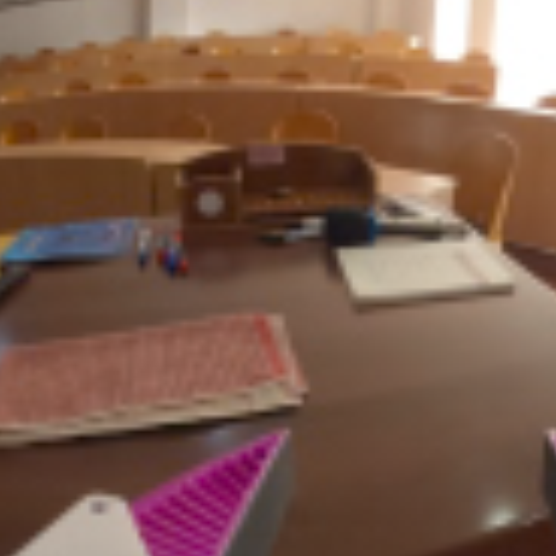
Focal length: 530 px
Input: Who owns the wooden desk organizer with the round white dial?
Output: I can't tell from a photo who owns it.
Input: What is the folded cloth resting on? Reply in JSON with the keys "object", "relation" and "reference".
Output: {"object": "folded cloth", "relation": "on", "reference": "dark brown desk"}
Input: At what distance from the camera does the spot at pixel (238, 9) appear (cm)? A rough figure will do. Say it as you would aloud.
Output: Six hundred sixty-six centimetres
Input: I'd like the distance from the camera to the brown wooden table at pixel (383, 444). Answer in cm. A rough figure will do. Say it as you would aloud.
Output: Fifty centimetres
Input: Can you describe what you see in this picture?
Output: I see a dark brown desk with a folded reddish cloth, some pens, a wooden organizer and a few flat items on it, facing curved rows of wooden seating in what looks like a lecture hall, with part of a magenta and white gripper at the bottom.
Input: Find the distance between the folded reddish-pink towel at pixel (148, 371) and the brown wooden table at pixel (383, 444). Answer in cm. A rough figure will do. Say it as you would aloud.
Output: Twenty-nine centimetres
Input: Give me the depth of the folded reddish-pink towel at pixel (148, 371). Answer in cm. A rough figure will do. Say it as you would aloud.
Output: Sixty-one centimetres
